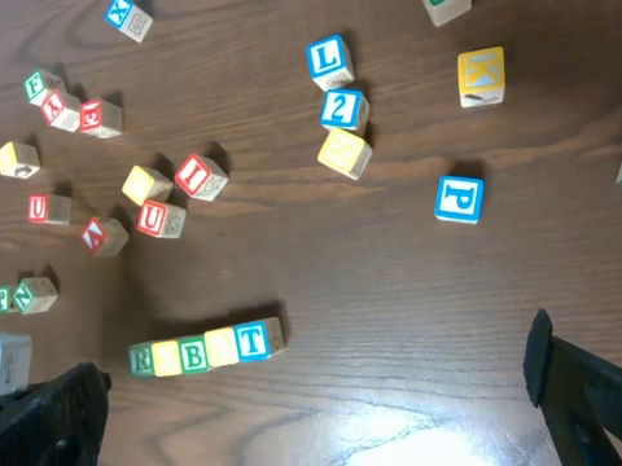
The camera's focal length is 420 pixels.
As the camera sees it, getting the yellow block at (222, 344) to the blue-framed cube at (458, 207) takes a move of 0.179 metres right, 0.114 metres up and 0.065 metres back.
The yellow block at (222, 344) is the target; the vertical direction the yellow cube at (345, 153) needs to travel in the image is down.
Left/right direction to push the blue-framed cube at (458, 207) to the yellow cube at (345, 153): left.
